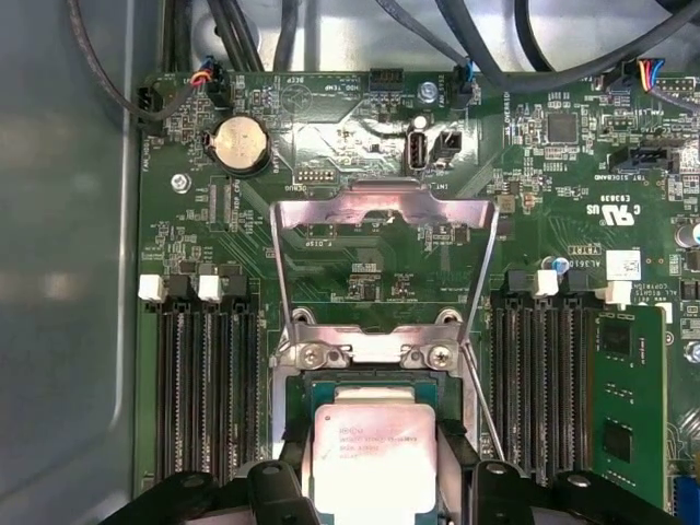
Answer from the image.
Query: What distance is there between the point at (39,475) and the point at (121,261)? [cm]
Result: They're about 7.2 cm apart.
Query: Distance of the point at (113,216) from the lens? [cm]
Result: Somewhere near 15.3 cm.
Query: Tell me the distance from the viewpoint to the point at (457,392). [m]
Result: 0.159 m or so.
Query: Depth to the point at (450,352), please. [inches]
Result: About 6.2 in.
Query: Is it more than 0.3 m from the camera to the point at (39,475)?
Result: no
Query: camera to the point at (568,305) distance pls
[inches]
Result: Roughly 6.0 in.
